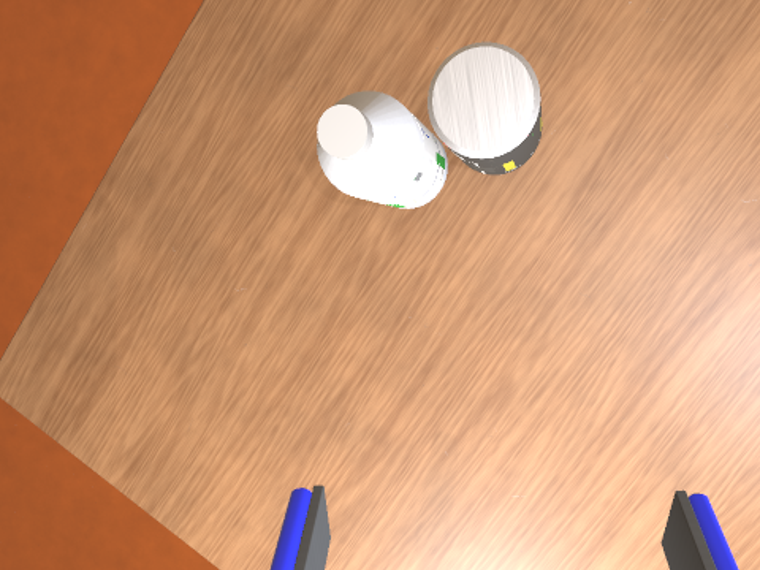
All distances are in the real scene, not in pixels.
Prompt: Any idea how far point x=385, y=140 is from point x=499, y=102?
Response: approx. 3 inches

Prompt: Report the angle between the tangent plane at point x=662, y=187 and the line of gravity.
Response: approx. 90°

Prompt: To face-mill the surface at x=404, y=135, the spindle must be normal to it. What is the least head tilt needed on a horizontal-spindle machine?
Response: approx. 32°

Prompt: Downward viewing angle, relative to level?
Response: approx. 75°

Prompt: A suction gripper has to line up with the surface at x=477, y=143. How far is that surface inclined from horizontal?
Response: approx. 2°

